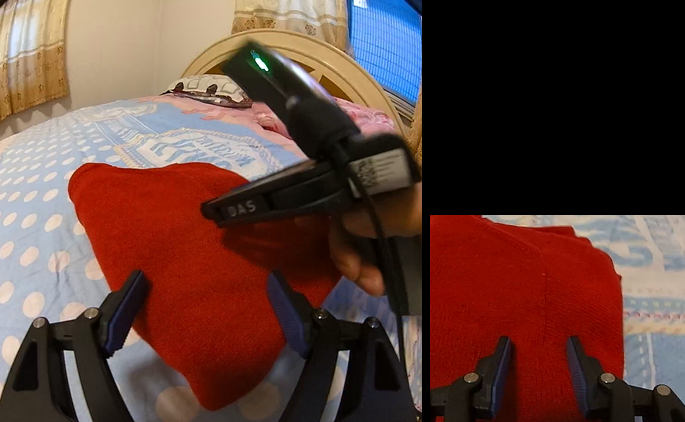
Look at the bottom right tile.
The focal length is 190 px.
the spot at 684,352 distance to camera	153 millimeters
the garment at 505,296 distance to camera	129 millimeters
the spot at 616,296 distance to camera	136 millimeters
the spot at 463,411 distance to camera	57 millimeters
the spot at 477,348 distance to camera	114 millimeters
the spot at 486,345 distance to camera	115 millimeters
